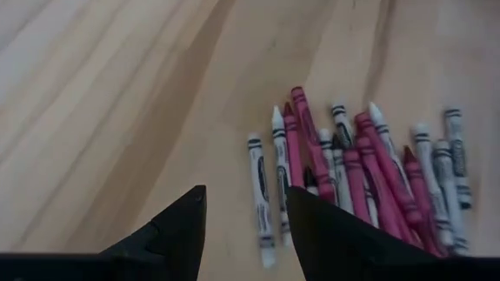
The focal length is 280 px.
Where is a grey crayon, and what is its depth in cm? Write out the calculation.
Location: (259, 202)
Opposite edges: (253, 134), (270, 267)
Size in pixels = √((270 - 253)² + (267 - 134)²) = 134 px
True size ≈ 8.3 cm
Depth = focal length × true size / size in pixels = 280 × 8.3 / 134 = 17.3 cm
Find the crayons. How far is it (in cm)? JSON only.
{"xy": [361, 170], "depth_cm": 17.9}
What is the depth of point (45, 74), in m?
0.193
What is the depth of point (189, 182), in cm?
17.5
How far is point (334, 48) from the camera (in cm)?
22.8
